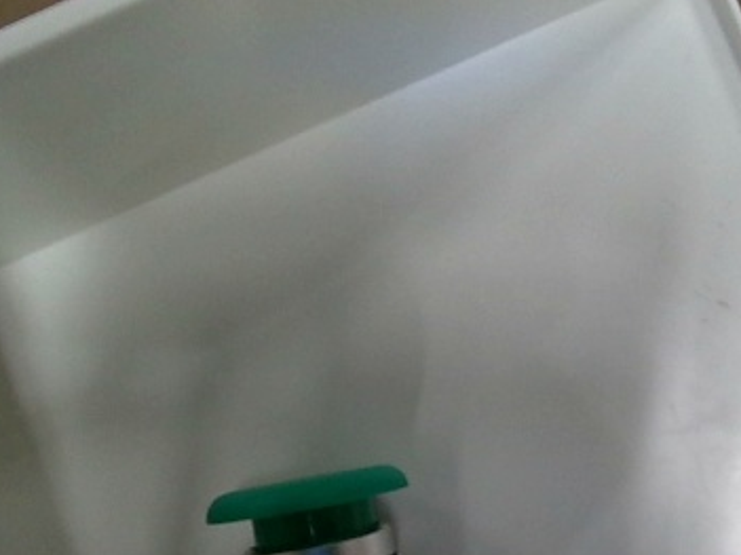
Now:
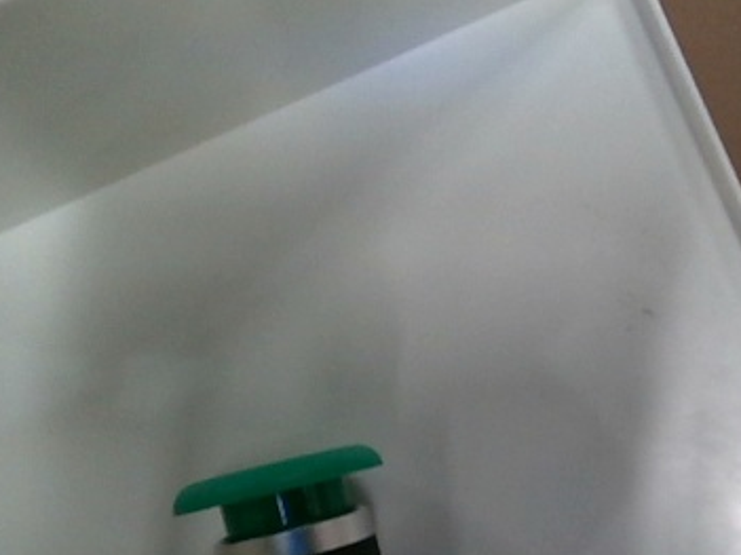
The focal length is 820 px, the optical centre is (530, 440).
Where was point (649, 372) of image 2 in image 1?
[722, 361]
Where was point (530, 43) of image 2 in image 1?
[608, 42]
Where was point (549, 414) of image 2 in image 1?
[625, 401]
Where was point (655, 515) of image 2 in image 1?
[728, 501]
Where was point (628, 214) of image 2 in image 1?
[702, 208]
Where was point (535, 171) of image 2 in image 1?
[612, 167]
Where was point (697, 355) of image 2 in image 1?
out of view
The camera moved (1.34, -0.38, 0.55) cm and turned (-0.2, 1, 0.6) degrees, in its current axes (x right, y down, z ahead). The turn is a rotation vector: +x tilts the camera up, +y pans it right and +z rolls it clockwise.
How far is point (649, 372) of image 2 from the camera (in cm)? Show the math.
In image 1: (722, 361)
Lens distortion: small
With the camera's turn undone = (722, 361) rotated by (0.2, -1, -0.6) degrees = (706, 357)
Parallax in x = 706 - 649 = 57 px
Pixels from centre = 706 - 530 = 176 px
Depth = (focal length × move right - pixels from centre × move ahead) / parallax = (820 × 1.34 - 176 × 0.55) / 57 = (1098.8 - 96.8) / 57 = 1002 / 57 = 17.6 cm
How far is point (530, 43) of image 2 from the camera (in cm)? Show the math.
In image 1: (608, 42)
Lens distortion: small
With the camera's turn undone = (608, 42) rotated by (0.2, -1, -0.6) degrees = (590, 38)
Parallax in x = 590 - 530 = 60 px
Pixels from centre = 590 - 530 = 60 px
Depth = (focal length × move right - pixels from centre × move ahead) / parallax = (820 × 1.34 - 60 × 0.55) / 60 = (1098.8 - 33) / 60 = 1065.8 / 60 = 17.8 cm
